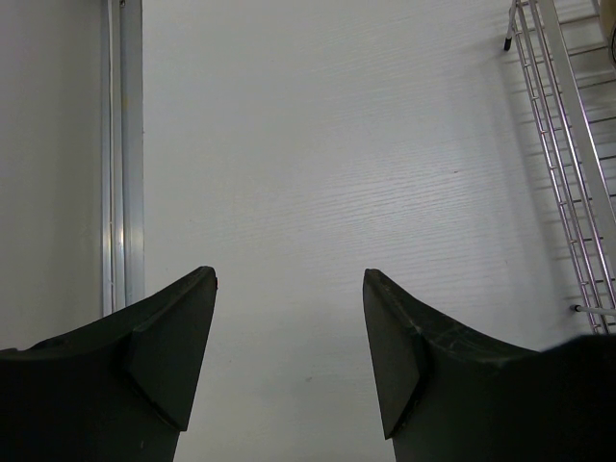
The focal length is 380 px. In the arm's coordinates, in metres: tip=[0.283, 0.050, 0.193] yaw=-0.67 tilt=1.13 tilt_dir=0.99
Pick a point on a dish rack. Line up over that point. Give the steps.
Dish rack: at (556, 36)
Going straight down, the gripper lands at: (336, 304)
Error right in the picture ~ 0.147 m
Error up in the picture ~ 0.150 m
Picture right, in the arm's axes = (cos(yaw), sin(yaw)) = (cos(-0.67), sin(-0.67)) = (0.784, -0.621)
Picture up, in the arm's axes = (-sin(yaw), cos(yaw)) = (0.621, 0.784)
Move = error right * picture right + error up * picture up = 0.147 * (0.784, -0.621) + 0.150 * (0.621, 0.784) = (0.208, 0.026) m
New position = tip + move = (0.283, 0.050) + (0.208, 0.026) = (0.491, 0.076) m
Length of the move = sqrt(0.208**2 + 0.026**2) = 0.210 m
Lined up already (within 0.02 m)? 0.210 >= 0.02, so no
